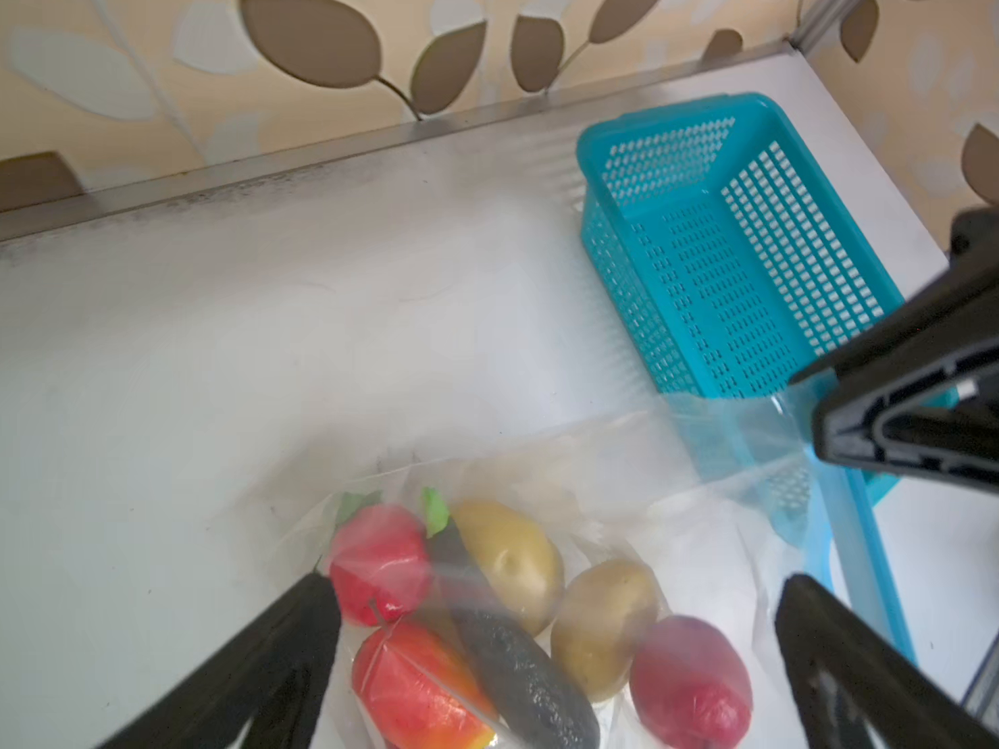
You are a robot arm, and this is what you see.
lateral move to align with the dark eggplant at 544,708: Left by 6mm.
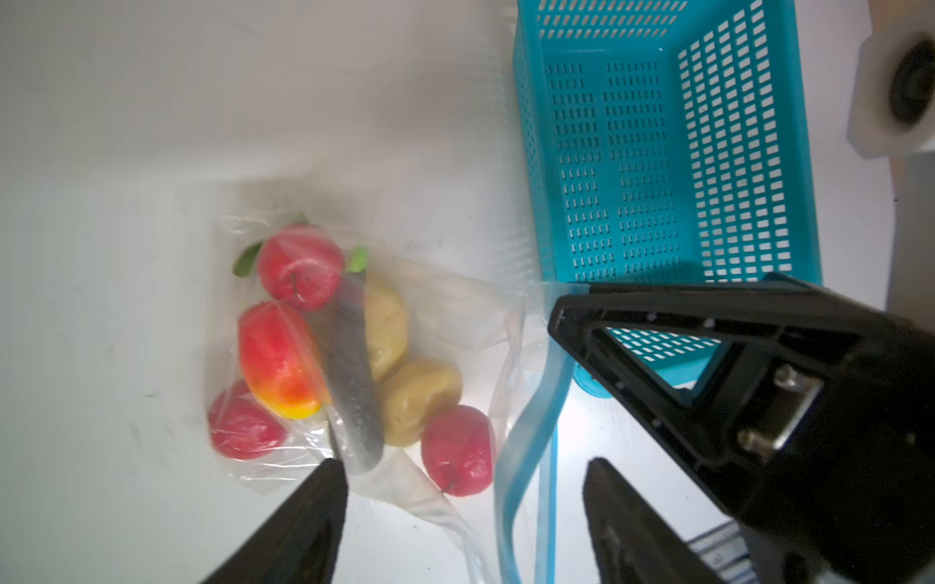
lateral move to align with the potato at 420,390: Left by 35mm.
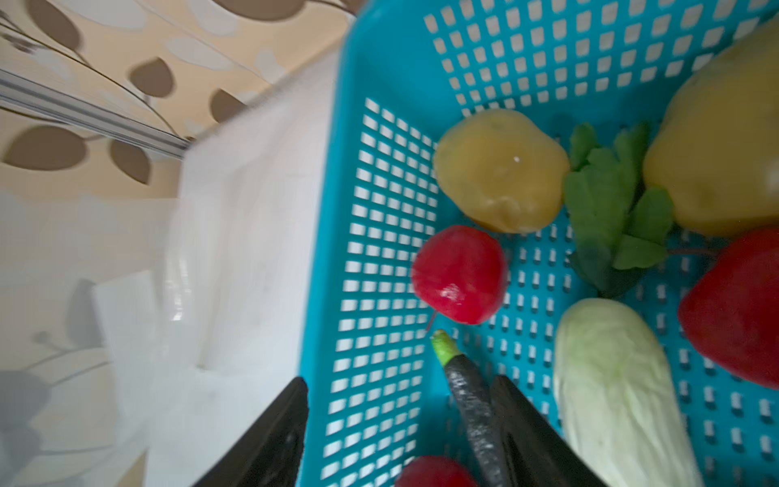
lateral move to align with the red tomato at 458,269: Right by 37mm.
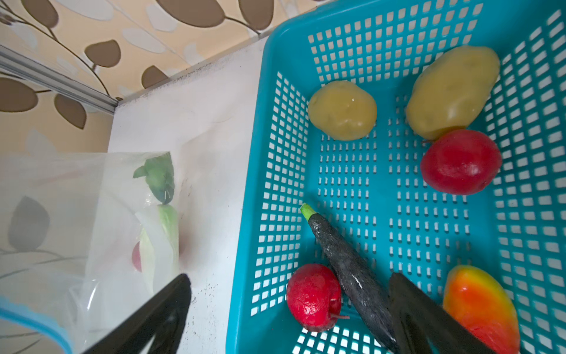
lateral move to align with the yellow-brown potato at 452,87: Right by 163mm.
